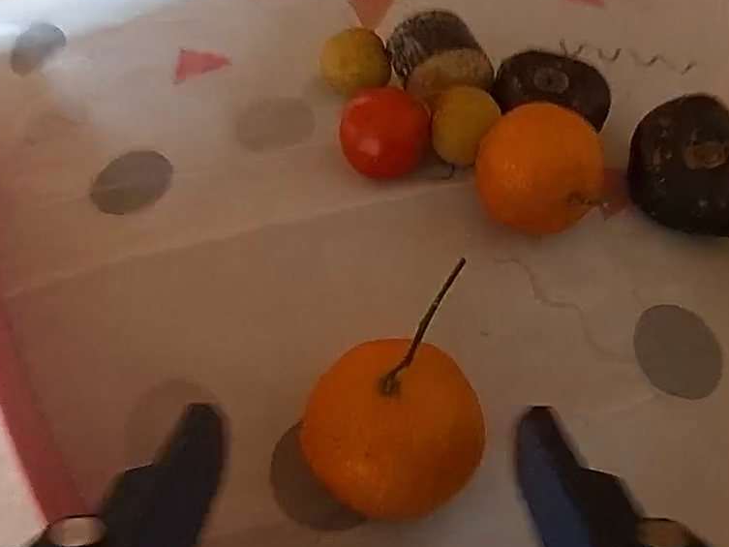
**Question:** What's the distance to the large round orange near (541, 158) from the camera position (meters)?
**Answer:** Estimated at 0.158m.

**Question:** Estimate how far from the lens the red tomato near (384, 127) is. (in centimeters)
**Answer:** It's about 18.2cm away.

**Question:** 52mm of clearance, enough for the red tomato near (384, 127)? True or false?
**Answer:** true

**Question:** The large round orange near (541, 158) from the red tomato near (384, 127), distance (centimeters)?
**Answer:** They're about 5.0cm apart.

